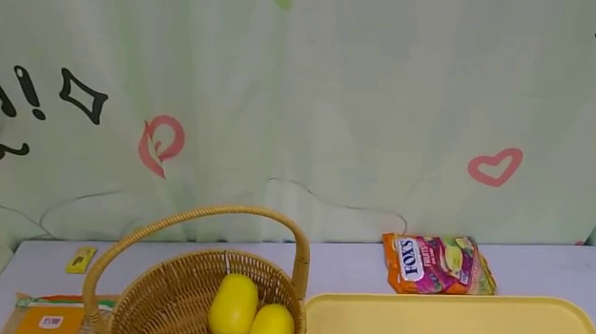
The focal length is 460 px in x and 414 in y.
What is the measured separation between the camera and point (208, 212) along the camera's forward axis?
458mm

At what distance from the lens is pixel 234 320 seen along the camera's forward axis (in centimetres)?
61.2

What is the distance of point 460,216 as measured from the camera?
0.780m

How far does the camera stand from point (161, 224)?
45.0 cm

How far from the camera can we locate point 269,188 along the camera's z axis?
0.743 metres

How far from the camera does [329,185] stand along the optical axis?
2.428ft

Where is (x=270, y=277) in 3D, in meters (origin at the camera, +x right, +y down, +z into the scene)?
(-0.040, 0.181, 0.671)

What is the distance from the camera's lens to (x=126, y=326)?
0.620 meters

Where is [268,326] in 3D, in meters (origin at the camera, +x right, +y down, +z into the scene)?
(-0.040, 0.237, 0.607)

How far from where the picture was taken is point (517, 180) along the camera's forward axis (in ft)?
2.387

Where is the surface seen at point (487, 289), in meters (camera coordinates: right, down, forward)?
(0.296, 0.213, 0.714)

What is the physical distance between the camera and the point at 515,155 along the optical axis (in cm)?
69.7
